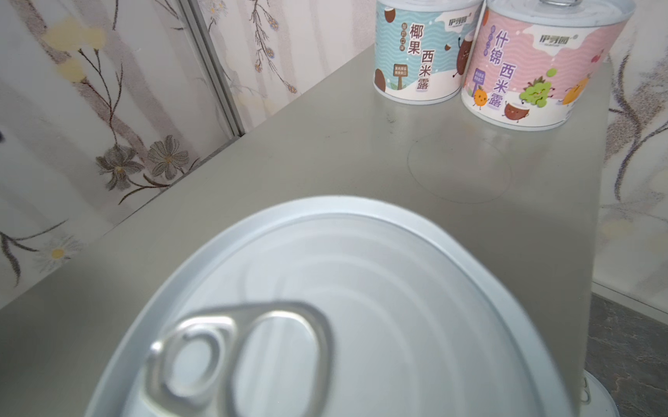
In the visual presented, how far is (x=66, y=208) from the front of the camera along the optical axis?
566mm

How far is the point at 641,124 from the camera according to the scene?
313 mm

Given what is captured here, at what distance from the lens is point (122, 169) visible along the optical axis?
2.041 feet

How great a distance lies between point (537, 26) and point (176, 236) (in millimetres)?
221

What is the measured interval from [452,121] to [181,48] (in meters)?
0.69

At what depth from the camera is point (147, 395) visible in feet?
0.32

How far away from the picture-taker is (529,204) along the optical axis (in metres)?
0.14

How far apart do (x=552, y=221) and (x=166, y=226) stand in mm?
202

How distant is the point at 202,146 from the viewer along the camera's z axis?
0.77 m

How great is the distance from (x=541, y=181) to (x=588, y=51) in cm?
7.0

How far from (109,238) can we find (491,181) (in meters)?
0.21

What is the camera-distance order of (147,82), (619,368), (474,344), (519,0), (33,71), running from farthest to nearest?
(147,82)
(33,71)
(619,368)
(519,0)
(474,344)

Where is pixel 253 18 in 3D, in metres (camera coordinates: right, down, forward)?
(-0.167, -0.374, 0.528)

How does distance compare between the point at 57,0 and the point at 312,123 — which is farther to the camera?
the point at 57,0

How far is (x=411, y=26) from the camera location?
16.2 cm

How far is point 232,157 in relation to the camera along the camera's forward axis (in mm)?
179

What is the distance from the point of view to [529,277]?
0.12 metres

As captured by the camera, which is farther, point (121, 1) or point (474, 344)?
point (121, 1)

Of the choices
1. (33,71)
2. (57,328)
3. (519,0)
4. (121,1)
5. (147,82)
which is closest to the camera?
(57,328)

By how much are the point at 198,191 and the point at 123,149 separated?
2.003ft

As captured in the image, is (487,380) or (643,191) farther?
(643,191)

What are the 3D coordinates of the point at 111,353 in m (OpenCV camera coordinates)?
(-0.088, 0.054, 0.111)

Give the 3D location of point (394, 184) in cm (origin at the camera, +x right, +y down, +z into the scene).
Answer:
(3.6, -1.4, 15.3)
